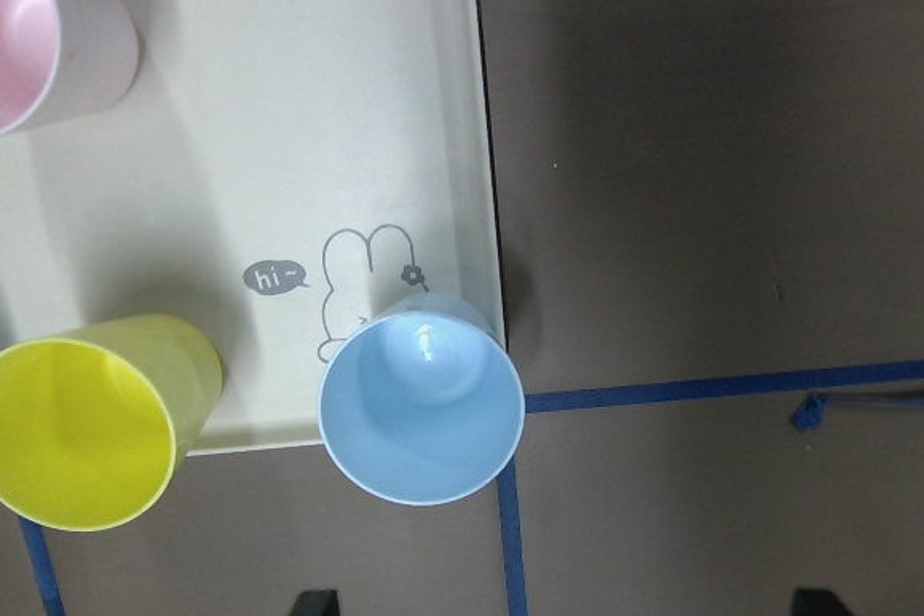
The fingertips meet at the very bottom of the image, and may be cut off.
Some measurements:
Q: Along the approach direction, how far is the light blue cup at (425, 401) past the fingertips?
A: around 17.8 centimetres
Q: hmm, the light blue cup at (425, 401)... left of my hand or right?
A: left
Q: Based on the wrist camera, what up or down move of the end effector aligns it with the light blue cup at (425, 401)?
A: 1.1 centimetres up
